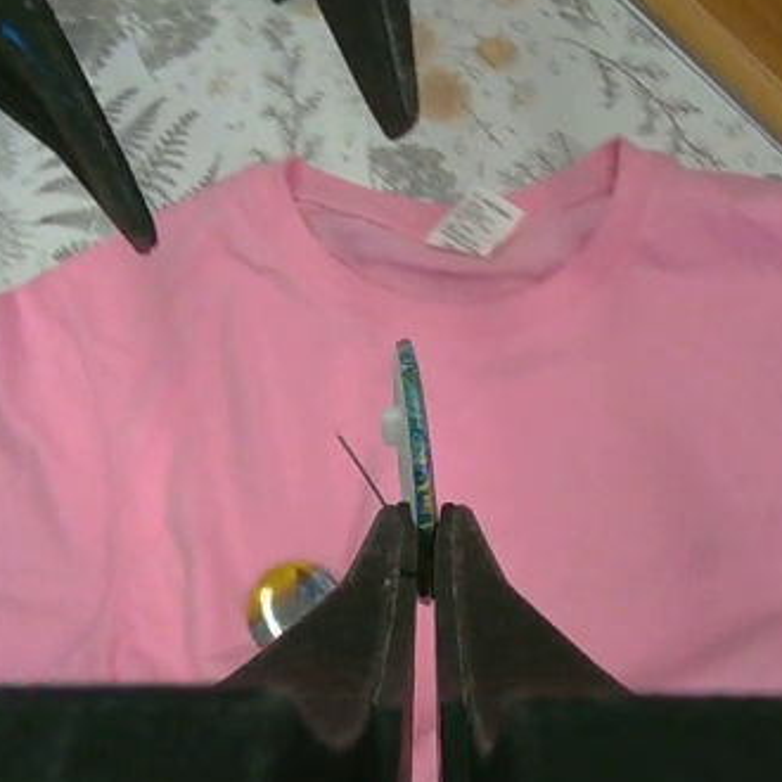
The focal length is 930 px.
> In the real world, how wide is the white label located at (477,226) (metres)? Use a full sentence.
Side to side, the width of the white label located at (477,226) is about 0.038 m.
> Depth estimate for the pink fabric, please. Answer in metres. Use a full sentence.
As far as I can tell, the pink fabric is 0.427 m from the camera.
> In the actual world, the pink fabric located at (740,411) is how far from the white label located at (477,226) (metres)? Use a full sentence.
The distance from the pink fabric located at (740,411) to the white label located at (477,226) is 0.152 m.
